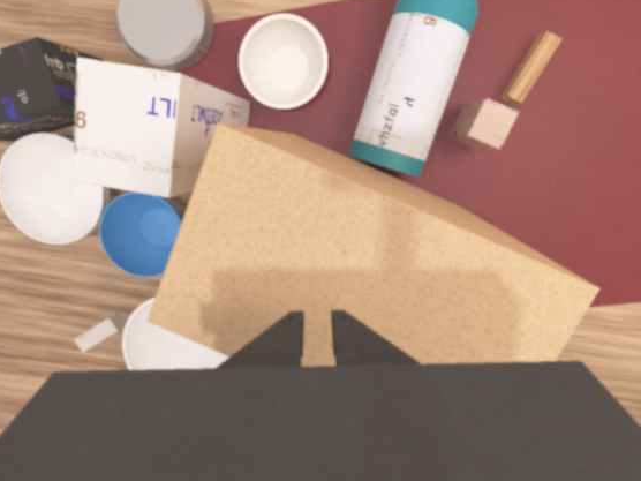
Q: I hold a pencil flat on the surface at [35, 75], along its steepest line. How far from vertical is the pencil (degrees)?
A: 90
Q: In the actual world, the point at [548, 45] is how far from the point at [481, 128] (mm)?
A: 111
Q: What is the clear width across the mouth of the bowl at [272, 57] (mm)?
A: 75
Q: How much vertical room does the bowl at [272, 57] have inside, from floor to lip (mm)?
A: 30
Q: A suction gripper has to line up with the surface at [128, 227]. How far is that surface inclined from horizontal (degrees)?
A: 50
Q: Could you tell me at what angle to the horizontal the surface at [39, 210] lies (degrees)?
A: 44
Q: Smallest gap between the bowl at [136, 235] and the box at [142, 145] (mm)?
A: 29
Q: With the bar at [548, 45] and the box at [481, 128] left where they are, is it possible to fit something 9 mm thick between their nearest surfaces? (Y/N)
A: Y.
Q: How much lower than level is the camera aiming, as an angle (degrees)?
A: 76
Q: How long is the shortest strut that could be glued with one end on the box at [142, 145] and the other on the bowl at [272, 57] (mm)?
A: 10
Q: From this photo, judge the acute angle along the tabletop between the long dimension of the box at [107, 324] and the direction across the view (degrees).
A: 32
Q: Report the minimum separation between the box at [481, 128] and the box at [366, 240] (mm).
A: 58
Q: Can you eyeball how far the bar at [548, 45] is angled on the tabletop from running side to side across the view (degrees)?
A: 62
